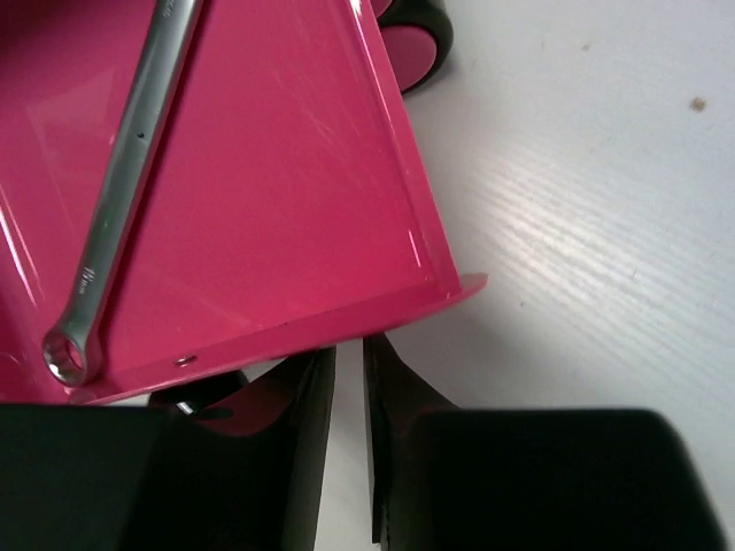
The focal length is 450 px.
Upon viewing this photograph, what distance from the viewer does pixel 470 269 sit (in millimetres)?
222

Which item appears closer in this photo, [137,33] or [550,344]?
[137,33]

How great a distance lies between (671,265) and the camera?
19.1 cm

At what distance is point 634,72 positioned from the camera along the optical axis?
0.660ft

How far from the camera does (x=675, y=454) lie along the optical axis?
1.26 inches

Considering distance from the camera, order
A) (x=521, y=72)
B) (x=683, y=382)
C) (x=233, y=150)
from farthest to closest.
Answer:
1. (x=521, y=72)
2. (x=683, y=382)
3. (x=233, y=150)

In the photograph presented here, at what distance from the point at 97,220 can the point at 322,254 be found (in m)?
0.074

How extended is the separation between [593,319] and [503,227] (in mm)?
58

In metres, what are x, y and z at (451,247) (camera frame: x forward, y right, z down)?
(0.226, 0.042, -0.018)

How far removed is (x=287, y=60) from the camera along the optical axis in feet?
0.418

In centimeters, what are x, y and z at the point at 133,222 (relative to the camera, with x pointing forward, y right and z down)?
(14.4, -7.5, -1.9)

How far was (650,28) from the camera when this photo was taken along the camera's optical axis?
0.200 meters

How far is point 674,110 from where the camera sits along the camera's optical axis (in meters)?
0.195

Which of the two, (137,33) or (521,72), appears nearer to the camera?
(137,33)

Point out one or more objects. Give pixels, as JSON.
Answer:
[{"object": "black knob", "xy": [190, 396]}]

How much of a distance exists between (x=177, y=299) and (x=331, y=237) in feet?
0.181

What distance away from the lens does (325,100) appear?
0.126 meters

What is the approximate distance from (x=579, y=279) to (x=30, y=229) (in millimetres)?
221
